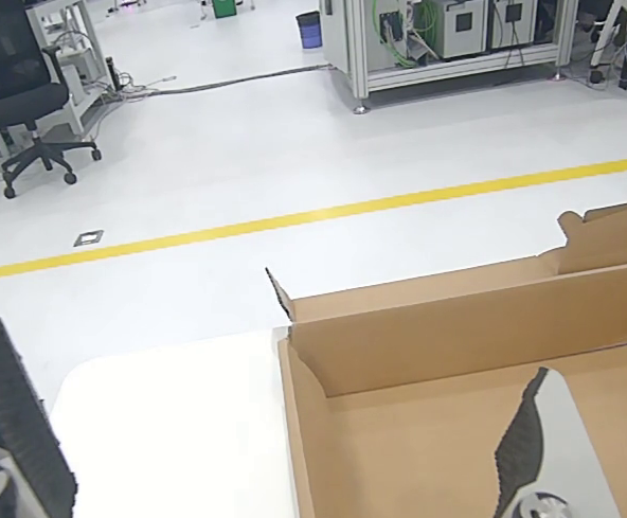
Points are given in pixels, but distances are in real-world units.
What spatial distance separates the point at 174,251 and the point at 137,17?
5.210 meters

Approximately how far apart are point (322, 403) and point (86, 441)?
203 millimetres

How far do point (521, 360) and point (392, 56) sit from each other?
3.105m

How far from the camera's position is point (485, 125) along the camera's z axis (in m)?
2.749

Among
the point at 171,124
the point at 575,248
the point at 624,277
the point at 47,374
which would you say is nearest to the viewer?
the point at 624,277

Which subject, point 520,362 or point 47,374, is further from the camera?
point 47,374

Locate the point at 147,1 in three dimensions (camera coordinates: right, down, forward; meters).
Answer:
(-2.063, -3.184, 6.582)

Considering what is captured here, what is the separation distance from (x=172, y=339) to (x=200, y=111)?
237.5 cm

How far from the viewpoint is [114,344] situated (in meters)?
1.625

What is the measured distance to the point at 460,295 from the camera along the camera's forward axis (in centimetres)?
39.1

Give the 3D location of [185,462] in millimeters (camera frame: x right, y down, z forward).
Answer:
(-98, 156, 366)

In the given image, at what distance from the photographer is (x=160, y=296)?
6.007ft

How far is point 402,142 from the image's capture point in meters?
2.707

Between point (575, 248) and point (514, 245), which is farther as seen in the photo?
point (514, 245)

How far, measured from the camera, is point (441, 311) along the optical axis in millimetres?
392

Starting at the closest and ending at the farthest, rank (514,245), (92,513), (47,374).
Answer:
1. (92,513)
2. (47,374)
3. (514,245)

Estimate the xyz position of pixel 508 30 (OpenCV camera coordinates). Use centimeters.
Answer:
(114.1, -133.2, 328.2)

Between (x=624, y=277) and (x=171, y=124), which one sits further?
(x=171, y=124)

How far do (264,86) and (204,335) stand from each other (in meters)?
2.680

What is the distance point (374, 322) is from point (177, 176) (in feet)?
8.292

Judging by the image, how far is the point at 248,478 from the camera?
1.148ft

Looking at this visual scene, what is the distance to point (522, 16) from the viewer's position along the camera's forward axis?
128.44 inches

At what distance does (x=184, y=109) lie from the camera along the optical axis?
369.7 cm
